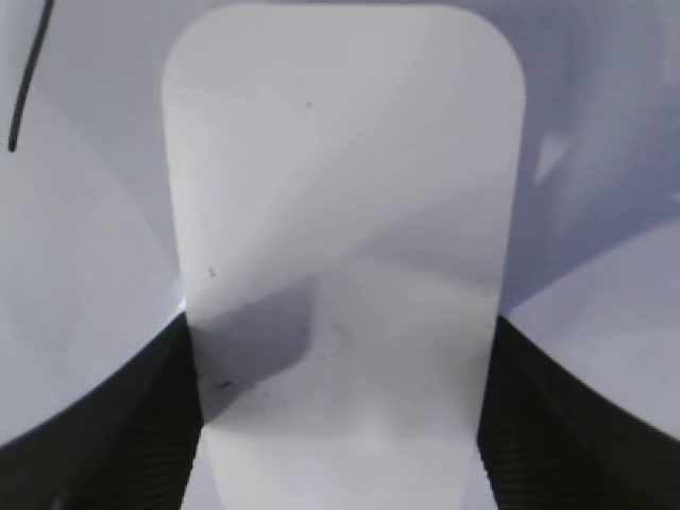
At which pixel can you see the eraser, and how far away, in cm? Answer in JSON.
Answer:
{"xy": [340, 244], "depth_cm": 9.7}

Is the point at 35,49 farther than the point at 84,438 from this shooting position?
Yes

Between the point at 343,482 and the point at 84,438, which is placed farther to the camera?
the point at 343,482

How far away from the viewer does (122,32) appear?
0.385 feet

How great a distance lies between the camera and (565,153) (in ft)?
0.405

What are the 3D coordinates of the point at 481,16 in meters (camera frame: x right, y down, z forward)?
(0.029, -0.046, 0.111)

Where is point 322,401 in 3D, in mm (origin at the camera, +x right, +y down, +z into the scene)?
(-4, 35, 110)

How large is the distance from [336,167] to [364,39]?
0.021 metres

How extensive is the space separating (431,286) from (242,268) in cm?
3.6

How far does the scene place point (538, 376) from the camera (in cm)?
8.8

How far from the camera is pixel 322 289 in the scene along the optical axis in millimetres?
100

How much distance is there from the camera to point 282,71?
0.087 metres

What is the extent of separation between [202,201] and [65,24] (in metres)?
0.059

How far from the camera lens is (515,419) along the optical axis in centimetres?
9.0

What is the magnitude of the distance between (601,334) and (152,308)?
5.05 inches

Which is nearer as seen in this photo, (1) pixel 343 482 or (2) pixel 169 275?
(1) pixel 343 482

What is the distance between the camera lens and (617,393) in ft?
0.511

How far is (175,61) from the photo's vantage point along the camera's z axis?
0.088 metres
